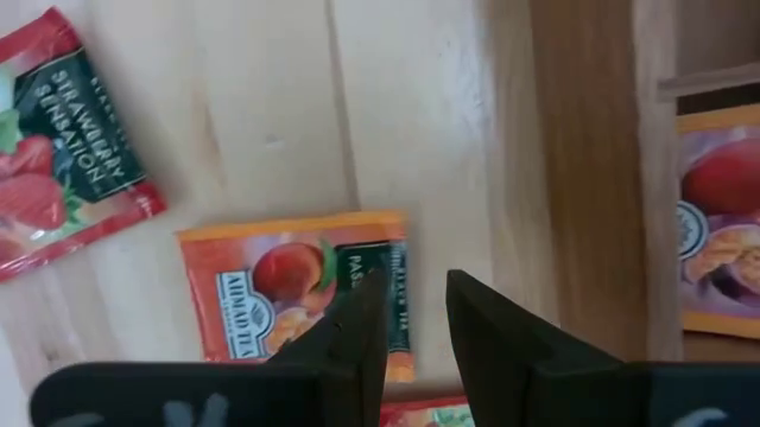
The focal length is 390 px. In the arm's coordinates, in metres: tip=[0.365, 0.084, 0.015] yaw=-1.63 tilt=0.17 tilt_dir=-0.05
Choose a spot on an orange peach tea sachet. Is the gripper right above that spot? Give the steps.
Orange peach tea sachet: pixel (276, 271)
Spot straight below the gripper: (412, 254)
Offset right in the picture ~ -0.047 m
Offset up in the picture ~ -0.005 m
Picture right, in the arm's axes = (cos(yaw), sin(yaw)) = (cos(-1.63), sin(-1.63)) = (-0.059, -0.998)
Picture up, in the arm's axes = (-sin(yaw), cos(yaw)) = (0.998, -0.059)
Move = offset right * picture right + offset up * picture up = -0.047 * (-0.059, -0.998) + (-0.005) * (0.998, -0.059) = (-0.002, 0.047) m
Target = tip + move = (0.365, 0.084) + (-0.002, 0.047) = (0.363, 0.131) m
Length of the move = sqrt((-0.002)**2 + 0.047**2) = 0.047 m
Lined up (within 0.02 m)? 0.047 >= 0.02, so no
